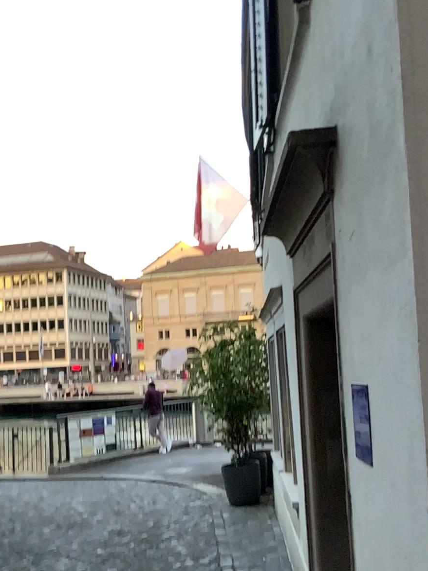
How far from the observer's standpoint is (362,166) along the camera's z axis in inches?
102

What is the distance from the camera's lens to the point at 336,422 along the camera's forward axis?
172 inches

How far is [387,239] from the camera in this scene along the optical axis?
7.44 ft

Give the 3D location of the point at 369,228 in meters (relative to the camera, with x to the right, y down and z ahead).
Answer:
(0.48, -0.17, 2.47)

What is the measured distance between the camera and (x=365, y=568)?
2.51 m

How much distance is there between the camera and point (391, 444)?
2322mm

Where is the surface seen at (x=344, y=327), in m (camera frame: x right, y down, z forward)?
(0.50, 0.16, 3.03)

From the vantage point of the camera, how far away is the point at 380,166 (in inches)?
91.1

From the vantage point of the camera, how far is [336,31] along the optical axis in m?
2.97

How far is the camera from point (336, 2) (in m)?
2.95

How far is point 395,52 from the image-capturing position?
210 centimetres
